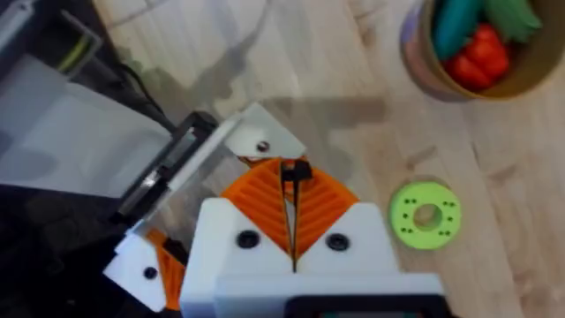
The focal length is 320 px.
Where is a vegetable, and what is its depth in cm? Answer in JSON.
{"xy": [459, 21], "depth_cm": 29.9}
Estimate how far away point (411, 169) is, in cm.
42.1
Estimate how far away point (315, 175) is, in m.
0.180
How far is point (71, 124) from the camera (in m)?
0.163
